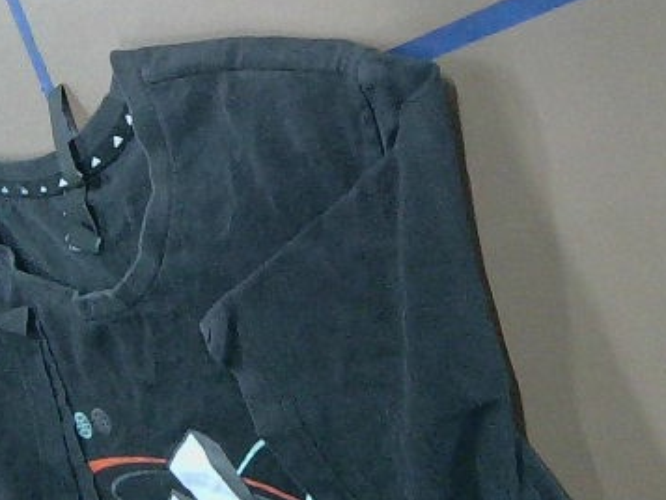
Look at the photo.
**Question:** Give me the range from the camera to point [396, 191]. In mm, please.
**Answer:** 351 mm or so.

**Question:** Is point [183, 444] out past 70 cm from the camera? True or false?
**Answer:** false

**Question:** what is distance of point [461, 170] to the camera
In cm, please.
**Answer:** Depth: 33.3 cm.

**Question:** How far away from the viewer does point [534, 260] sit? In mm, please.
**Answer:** It's roughly 326 mm from the lens.

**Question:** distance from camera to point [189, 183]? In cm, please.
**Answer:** Around 42.2 cm.

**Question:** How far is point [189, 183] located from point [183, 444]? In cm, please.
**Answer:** roughly 15.9 cm

